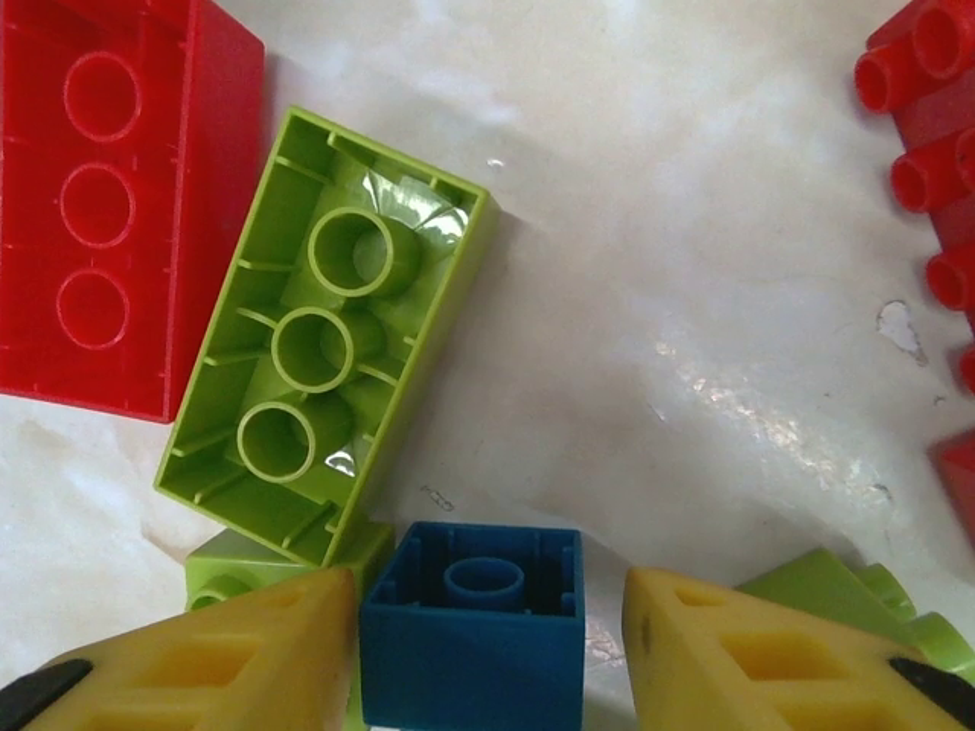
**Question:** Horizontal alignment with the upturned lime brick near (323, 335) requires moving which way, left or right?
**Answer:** left

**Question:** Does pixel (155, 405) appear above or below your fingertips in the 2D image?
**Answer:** In the 2D image, pixel (155, 405) is above the fingertips.

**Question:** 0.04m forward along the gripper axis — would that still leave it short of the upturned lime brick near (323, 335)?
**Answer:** No.

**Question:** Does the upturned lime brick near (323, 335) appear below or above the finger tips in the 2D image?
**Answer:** In the 2D image, the upturned lime brick near (323, 335) is above the finger tips.

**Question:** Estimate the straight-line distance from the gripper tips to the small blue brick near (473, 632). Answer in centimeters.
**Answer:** Looks like 1.1cm.

